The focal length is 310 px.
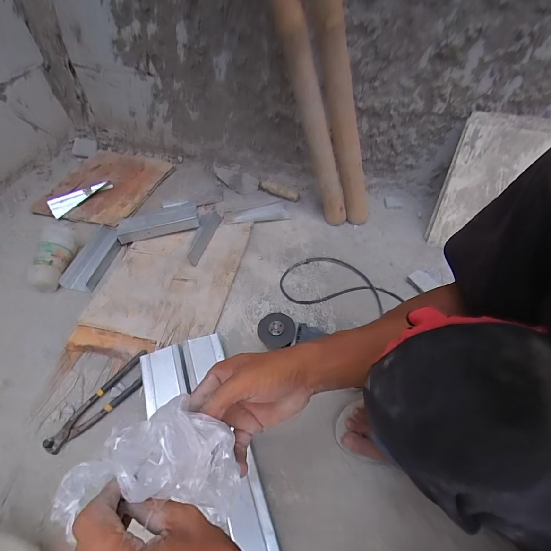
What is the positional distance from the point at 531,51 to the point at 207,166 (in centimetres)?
89.2

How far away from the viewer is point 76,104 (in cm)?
110.9

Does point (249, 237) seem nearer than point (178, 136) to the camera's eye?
Yes

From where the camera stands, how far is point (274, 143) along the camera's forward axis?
0.999 m

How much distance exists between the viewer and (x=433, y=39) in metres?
0.652

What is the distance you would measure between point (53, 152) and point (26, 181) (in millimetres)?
149

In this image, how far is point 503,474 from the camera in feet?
0.508

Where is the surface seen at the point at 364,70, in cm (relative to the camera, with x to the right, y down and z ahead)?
(20.9, -48.5, 72.8)

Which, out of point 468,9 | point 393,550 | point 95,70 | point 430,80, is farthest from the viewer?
point 95,70

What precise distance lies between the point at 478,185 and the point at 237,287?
64.8cm

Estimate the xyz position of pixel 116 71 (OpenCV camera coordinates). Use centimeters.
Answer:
(-50.9, -65.2, 98.3)

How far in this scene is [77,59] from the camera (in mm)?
1006

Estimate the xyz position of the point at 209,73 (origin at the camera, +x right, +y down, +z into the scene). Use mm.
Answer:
(-181, -555, 849)

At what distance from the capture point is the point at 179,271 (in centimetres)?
78.4

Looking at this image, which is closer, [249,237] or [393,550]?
[393,550]

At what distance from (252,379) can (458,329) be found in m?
0.176

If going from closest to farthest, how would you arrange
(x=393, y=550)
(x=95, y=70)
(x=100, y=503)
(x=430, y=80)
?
1. (x=100, y=503)
2. (x=393, y=550)
3. (x=430, y=80)
4. (x=95, y=70)

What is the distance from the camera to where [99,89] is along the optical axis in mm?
1050

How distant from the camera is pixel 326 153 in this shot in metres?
0.751

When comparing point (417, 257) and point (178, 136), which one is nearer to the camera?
point (417, 257)

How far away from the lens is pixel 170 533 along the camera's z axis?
20.6 centimetres

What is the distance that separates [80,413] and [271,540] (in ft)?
1.322

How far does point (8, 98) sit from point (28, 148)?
14.5 cm
